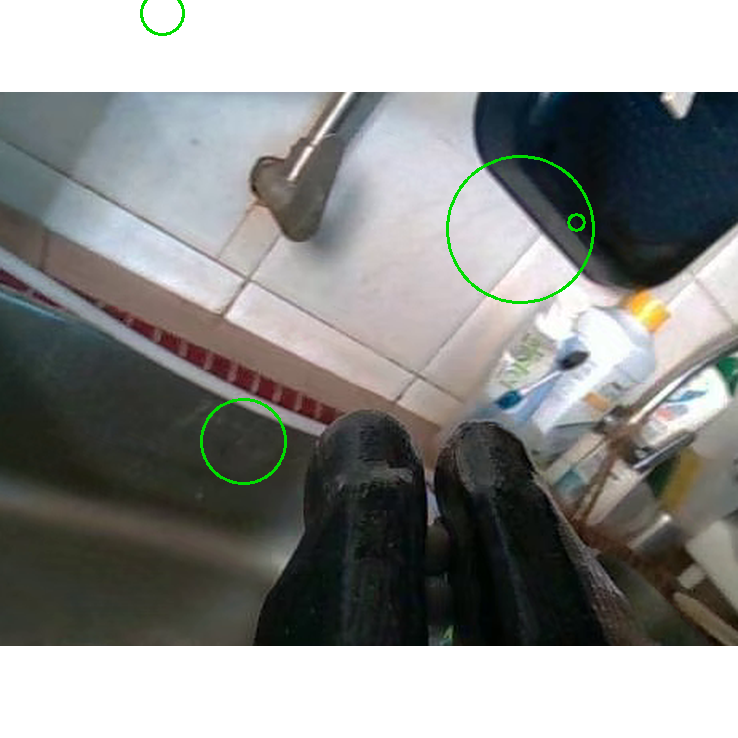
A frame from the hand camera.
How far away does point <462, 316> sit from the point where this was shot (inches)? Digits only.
23.4
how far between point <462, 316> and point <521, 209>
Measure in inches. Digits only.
4.2
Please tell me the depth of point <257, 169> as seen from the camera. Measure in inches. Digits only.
17.7
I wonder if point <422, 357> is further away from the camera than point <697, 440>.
no
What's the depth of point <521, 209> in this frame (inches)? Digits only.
21.8
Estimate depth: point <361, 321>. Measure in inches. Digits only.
22.0
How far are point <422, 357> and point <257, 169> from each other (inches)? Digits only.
9.3
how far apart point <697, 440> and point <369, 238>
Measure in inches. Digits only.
19.7
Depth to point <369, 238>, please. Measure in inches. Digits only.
20.3
